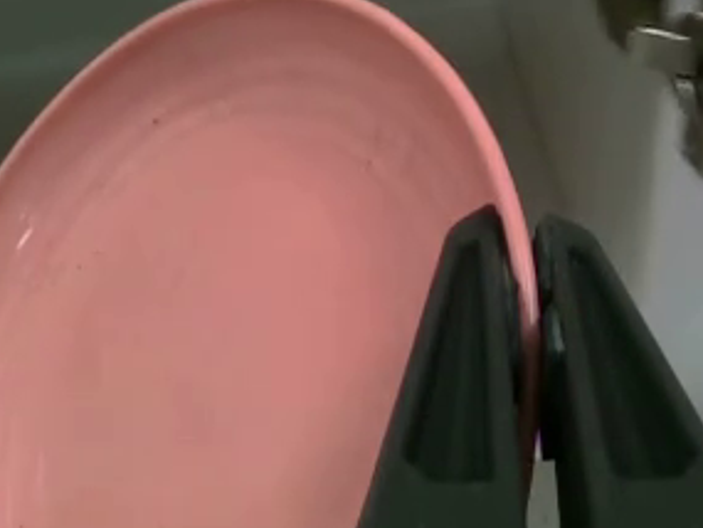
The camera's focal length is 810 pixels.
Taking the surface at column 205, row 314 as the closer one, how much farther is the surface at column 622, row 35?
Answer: 84 millimeters
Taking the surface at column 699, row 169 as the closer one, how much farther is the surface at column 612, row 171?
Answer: 88 millimeters
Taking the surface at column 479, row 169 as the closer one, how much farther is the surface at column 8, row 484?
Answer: 65 millimeters
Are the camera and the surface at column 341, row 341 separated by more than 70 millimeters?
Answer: yes
